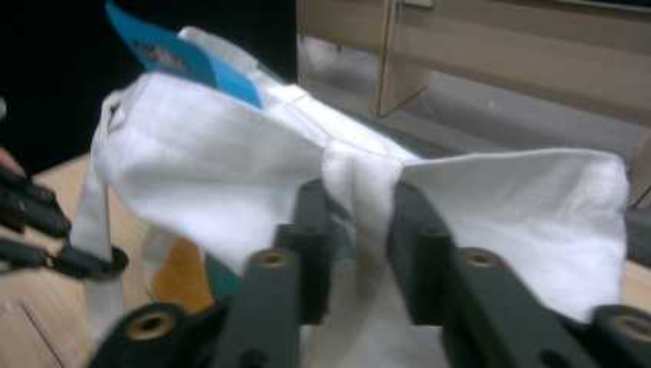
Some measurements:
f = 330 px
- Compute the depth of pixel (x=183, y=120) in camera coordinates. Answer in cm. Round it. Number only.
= 13
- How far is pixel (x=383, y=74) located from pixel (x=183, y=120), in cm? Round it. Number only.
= 163
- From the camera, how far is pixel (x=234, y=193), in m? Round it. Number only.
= 0.13
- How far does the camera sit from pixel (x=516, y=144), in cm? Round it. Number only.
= 159
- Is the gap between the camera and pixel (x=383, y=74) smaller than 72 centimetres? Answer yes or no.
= no
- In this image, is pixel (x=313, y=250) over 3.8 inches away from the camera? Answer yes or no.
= no
